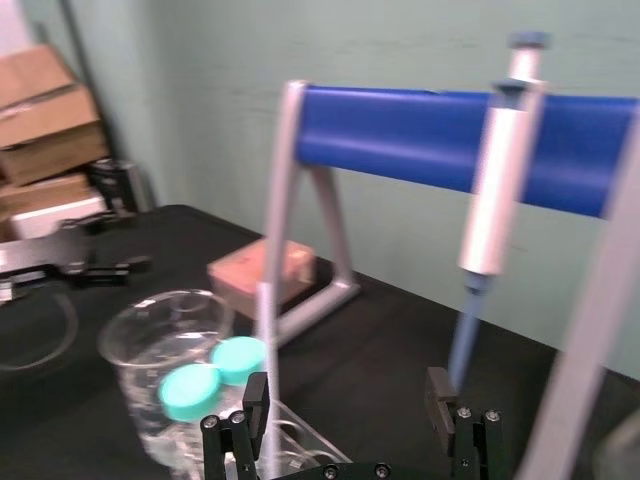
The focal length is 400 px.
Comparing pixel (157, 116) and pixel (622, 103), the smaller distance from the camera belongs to pixel (622, 103).
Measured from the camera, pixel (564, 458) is 25.9 cm away.
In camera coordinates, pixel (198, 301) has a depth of 34.8 cm.
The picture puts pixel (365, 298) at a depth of 52.6 cm.
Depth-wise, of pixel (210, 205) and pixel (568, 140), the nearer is pixel (568, 140).
